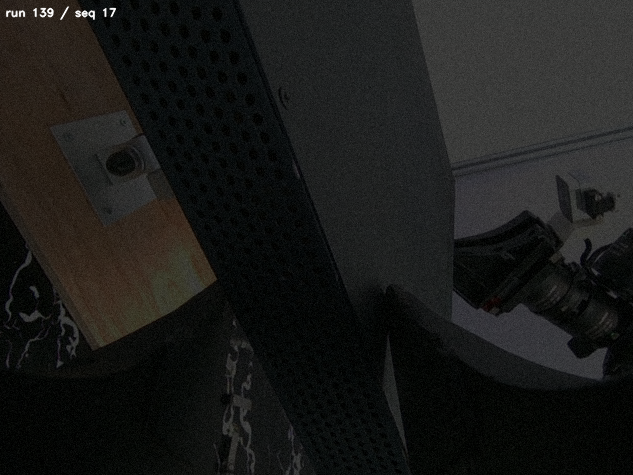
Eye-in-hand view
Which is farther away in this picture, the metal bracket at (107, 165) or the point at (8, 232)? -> the metal bracket at (107, 165)
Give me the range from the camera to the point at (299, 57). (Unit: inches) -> 4.6 in
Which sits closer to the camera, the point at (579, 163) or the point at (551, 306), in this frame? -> the point at (551, 306)
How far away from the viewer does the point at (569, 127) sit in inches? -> 34.8 in
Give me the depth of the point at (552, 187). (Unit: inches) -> 35.2 in
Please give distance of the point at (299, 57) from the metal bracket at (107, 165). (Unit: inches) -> 13.6 in
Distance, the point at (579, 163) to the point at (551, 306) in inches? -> 25.6 in
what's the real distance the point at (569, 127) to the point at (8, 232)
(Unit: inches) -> 40.2 in
